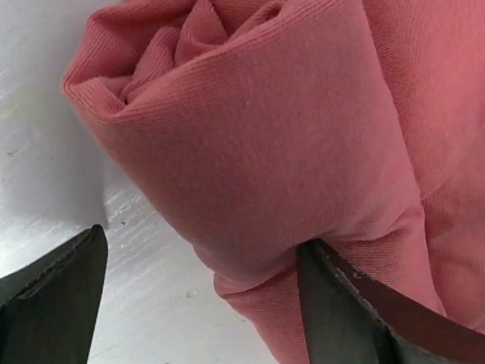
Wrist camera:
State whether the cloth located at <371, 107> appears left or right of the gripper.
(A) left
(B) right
B
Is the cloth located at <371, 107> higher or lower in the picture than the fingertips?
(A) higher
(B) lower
A
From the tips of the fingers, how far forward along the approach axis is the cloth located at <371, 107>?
1.1cm
